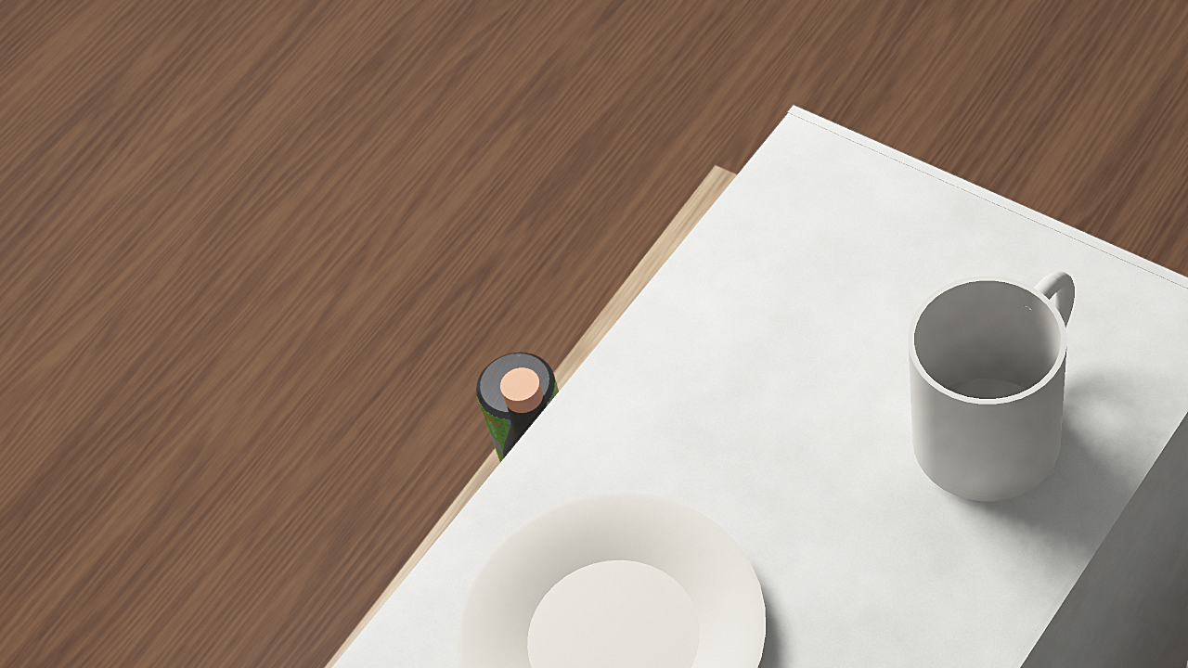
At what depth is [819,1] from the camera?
3.022 meters

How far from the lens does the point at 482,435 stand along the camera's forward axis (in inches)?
105.33

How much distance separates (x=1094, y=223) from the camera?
8.942ft

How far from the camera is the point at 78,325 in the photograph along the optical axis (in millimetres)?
2878

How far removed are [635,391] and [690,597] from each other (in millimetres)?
136

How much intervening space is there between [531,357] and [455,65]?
1.390 m

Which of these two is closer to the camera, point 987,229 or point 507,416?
point 987,229

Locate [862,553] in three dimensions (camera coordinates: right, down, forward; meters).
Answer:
(0.140, 0.114, 1.090)

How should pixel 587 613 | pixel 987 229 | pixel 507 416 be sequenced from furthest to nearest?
pixel 507 416
pixel 987 229
pixel 587 613

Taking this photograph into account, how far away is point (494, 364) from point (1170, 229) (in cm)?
128.0

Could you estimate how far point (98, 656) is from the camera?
2571mm

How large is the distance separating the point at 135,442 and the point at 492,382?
1151 mm

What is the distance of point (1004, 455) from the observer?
1.060m

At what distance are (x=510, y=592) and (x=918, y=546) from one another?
0.701ft

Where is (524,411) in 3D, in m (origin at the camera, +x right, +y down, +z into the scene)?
(-0.053, 0.059, 1.593)

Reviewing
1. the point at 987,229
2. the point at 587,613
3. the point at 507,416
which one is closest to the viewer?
the point at 587,613

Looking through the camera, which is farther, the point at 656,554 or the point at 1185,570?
the point at 1185,570

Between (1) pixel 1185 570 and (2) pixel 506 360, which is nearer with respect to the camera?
(1) pixel 1185 570

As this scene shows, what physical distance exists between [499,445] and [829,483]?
673 millimetres

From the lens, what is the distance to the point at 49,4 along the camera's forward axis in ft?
10.686

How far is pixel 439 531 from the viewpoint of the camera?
5.892 ft

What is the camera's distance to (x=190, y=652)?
8.384ft

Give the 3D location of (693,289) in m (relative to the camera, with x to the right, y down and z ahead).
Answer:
(0.057, -0.025, 1.204)
